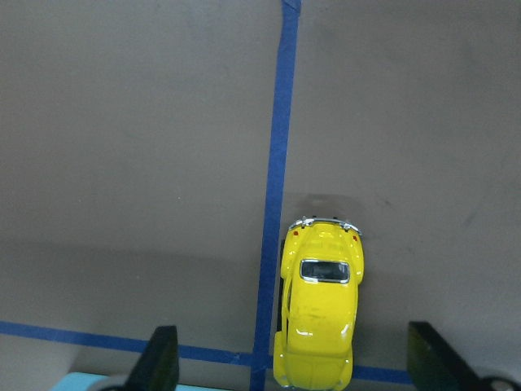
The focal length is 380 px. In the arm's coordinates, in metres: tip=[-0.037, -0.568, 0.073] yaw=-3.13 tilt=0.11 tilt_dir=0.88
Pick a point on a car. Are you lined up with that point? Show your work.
Car: at (322, 252)
Spot straight below the gripper: (290, 295)
Offset right in the picture ≈ 0.017 m
Offset up in the picture ≈ 0.020 m
Picture right, in the arm's axes = (cos(yaw), sin(yaw)) = (cos(-3.13), sin(-3.13)) = (-1.000, -0.012)
Picture up, in the arm's axes = (-sin(yaw), cos(yaw)) = (0.012, -1.000)
Move = offset right * picture right + offset up * picture up = 0.017 * (-1.000, -0.012) + 0.020 * (0.012, -1.000) = (-0.017, -0.020) m
Target = tip + move = (-0.037, -0.568) + (-0.017, -0.020) = (-0.054, -0.588) m
Distance to move = sqrt((-0.017)^2 + (-0.020)^2) = 0.026 m
Lined up (within 0.02 m)? 0.026 >= 0.02, so no
